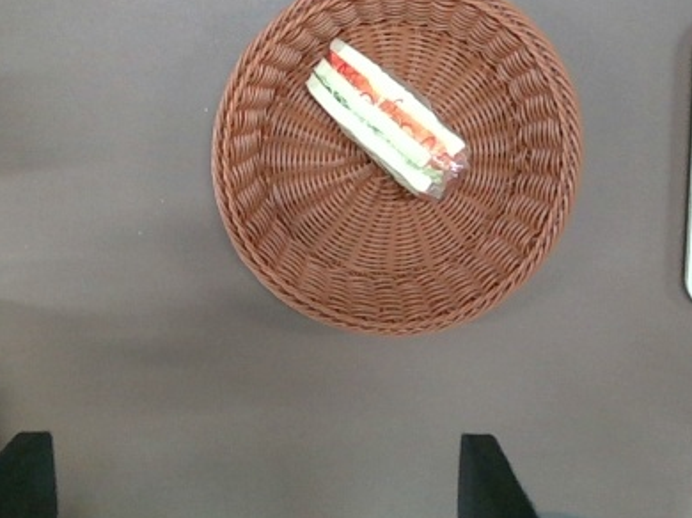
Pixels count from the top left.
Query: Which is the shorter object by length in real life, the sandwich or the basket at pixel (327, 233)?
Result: sandwich
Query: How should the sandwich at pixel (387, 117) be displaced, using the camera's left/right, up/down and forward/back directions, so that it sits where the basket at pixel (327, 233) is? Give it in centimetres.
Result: 4.1 left, 8.4 down, 10.9 forward
